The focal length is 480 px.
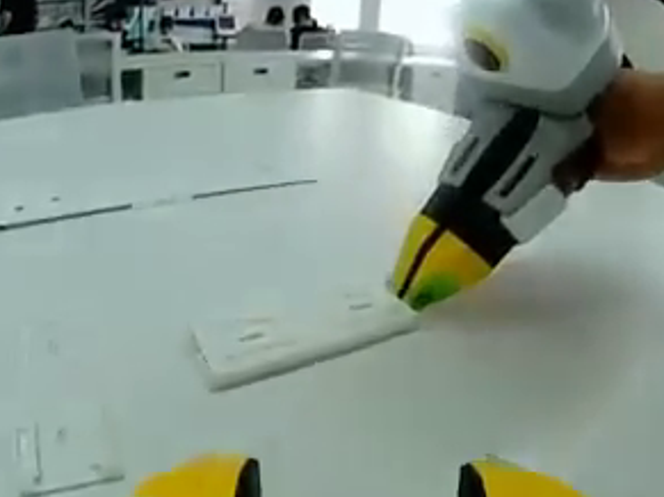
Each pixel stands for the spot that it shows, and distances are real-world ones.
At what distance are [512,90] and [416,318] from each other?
0.13m

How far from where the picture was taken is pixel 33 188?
40.8 centimetres

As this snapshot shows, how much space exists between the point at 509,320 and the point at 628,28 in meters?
5.23

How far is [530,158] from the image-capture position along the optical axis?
23.4 cm

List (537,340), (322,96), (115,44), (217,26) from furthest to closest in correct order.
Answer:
(217,26)
(115,44)
(322,96)
(537,340)

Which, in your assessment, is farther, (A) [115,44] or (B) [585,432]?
(A) [115,44]

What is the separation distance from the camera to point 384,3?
17.662ft

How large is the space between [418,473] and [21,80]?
1.14m

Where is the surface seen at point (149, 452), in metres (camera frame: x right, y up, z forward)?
(-0.067, -0.075, 0.157)

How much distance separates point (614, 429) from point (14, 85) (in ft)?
3.92

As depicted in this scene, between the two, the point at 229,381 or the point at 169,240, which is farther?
the point at 169,240

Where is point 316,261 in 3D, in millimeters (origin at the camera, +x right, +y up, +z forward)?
(-10, -8, 305)

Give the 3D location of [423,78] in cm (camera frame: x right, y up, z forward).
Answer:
(57.3, 107.1, 288.5)

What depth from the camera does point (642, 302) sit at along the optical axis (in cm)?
27.0

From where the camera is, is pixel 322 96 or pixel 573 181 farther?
pixel 322 96

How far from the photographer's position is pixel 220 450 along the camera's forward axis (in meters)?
0.16

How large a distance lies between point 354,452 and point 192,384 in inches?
2.95

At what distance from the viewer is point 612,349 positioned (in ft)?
0.74

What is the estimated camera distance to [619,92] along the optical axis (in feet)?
0.70

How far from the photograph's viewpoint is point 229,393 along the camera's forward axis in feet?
0.63

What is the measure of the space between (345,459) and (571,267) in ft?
0.75

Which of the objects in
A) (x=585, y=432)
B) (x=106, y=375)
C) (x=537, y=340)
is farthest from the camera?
(x=537, y=340)

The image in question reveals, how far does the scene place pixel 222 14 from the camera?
5029 millimetres
